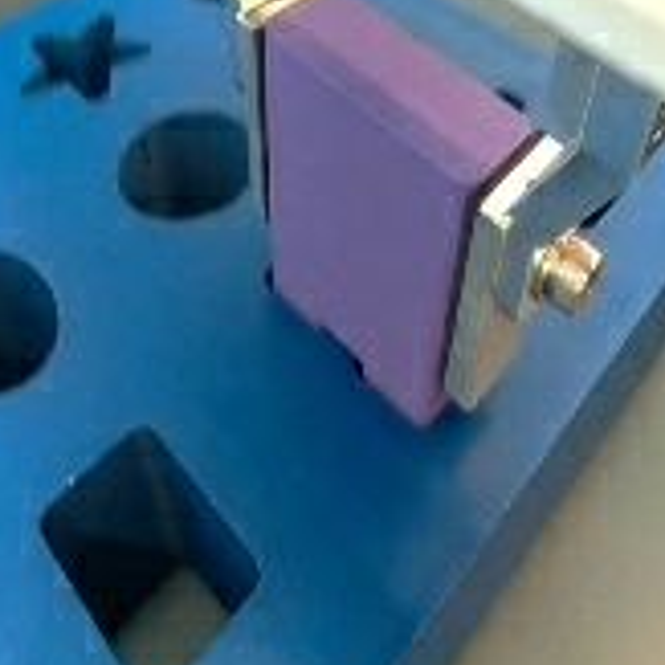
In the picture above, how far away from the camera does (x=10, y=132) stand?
8.08 inches

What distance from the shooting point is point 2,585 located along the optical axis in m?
0.123

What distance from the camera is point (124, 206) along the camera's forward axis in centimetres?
18.5

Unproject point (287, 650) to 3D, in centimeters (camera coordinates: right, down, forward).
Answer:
(-0.8, 4.5, 11.6)

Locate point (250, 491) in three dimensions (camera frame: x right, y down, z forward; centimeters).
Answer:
(-1.7, 2.5, 13.5)

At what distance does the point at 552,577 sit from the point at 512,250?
93 millimetres

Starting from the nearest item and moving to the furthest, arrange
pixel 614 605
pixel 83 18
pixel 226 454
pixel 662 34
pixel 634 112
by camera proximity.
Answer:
pixel 662 34 → pixel 634 112 → pixel 226 454 → pixel 614 605 → pixel 83 18

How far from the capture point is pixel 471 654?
164 mm

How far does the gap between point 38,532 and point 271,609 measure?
5.1cm

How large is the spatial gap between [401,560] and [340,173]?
6.0 cm

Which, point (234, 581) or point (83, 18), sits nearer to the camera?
point (234, 581)

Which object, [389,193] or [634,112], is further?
[389,193]

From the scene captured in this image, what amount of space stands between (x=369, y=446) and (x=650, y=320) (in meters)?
0.089

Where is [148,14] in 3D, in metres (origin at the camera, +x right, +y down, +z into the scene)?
(-0.069, -0.089, 0.246)

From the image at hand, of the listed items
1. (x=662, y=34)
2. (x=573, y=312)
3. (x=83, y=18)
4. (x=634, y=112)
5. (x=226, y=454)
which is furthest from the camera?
(x=83, y=18)

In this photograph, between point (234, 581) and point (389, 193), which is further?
point (234, 581)

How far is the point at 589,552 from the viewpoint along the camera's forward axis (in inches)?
7.06

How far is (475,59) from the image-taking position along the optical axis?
0.741ft

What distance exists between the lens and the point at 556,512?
7.32 inches

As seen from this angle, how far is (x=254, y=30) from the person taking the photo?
135 millimetres

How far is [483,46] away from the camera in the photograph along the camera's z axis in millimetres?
230

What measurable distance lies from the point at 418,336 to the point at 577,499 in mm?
85

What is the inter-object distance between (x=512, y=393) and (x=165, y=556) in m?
0.097
